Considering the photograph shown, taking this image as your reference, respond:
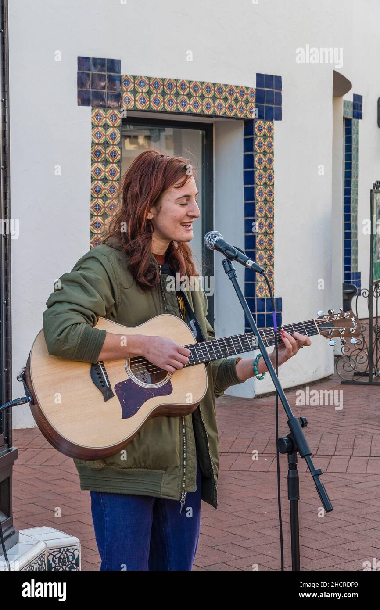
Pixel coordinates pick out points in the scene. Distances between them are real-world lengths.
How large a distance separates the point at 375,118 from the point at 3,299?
35.0 ft

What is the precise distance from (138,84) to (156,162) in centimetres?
463

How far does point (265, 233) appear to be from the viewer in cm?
798

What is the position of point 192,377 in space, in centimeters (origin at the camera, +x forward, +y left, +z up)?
(275, -1, -26)

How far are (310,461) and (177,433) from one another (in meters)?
0.54

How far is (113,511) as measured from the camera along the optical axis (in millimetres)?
2535

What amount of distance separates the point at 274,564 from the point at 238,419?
3.20 m

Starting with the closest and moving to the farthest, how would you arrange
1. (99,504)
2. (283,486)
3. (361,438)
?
(99,504), (283,486), (361,438)

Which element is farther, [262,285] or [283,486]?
[262,285]

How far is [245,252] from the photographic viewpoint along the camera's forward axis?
784cm

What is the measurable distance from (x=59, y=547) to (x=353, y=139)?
32.0 ft

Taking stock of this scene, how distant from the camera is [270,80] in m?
8.03

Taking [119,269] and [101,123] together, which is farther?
[101,123]

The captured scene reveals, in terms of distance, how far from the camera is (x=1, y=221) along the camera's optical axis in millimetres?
3328

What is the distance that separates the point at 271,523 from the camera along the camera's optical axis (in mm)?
4613

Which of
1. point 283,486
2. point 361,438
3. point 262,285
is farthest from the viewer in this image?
point 262,285

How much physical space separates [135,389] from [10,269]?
3.48ft

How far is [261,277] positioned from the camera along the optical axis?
806 cm

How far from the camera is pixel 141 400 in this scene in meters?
2.64

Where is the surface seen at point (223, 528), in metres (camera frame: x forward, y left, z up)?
(4.57, -0.20, -1.34)

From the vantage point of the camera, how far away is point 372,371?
28.6ft

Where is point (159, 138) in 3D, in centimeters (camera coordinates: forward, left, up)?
(787, 31, 173)

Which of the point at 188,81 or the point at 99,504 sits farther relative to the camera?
the point at 188,81
